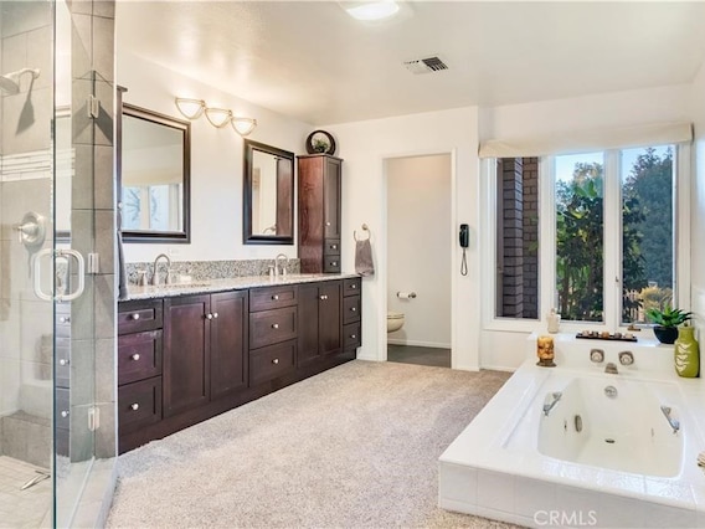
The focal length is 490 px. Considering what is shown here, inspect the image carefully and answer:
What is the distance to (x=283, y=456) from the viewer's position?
8.75ft

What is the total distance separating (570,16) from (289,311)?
2.85 metres

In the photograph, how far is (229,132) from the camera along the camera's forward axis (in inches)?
167

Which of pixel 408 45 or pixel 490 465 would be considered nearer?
pixel 490 465

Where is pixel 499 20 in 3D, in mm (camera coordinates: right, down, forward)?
(867, -1436, 2830)

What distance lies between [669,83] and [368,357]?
145 inches

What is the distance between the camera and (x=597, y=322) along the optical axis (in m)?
4.30

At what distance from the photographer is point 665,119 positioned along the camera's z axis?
12.9 feet

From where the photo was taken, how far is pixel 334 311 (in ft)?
15.4

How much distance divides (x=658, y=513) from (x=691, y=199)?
9.92 feet

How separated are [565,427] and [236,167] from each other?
3283 mm

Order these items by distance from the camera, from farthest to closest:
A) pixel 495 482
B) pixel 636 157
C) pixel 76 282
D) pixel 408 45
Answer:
pixel 636 157 > pixel 408 45 > pixel 76 282 > pixel 495 482

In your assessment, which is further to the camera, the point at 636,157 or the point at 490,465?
the point at 636,157

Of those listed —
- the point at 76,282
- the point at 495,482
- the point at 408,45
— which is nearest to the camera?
the point at 495,482

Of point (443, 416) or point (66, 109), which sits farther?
point (443, 416)

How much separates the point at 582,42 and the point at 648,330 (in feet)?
7.95

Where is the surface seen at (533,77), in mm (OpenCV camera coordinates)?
(1423, -1471, 3775)

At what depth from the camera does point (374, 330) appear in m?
5.14

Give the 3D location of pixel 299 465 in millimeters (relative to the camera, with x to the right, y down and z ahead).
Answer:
(-274, 1049, 2555)

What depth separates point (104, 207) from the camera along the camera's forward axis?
2.44 metres

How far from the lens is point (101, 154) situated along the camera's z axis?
2.44 meters

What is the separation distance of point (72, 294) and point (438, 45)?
8.53 ft

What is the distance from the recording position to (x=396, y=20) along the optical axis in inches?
111
